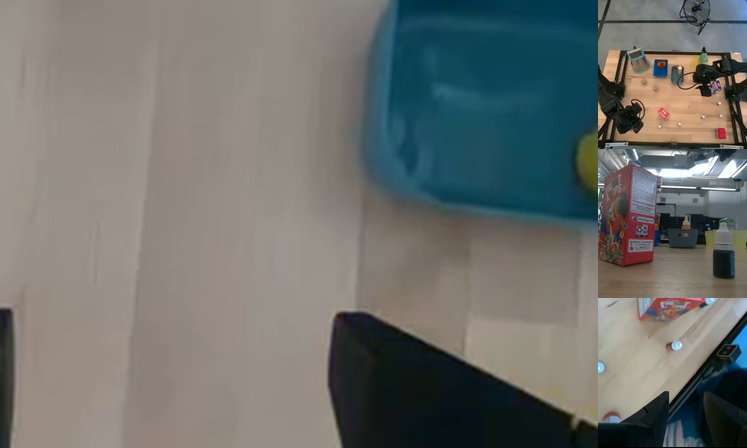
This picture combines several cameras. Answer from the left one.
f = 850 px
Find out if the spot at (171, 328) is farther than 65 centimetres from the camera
no
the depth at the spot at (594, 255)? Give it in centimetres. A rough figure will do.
40
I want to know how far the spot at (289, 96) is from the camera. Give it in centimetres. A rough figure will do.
38
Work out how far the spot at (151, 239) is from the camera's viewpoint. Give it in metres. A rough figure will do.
0.36
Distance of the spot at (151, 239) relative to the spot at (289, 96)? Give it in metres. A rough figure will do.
0.09
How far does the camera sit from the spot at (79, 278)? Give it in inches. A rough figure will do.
14
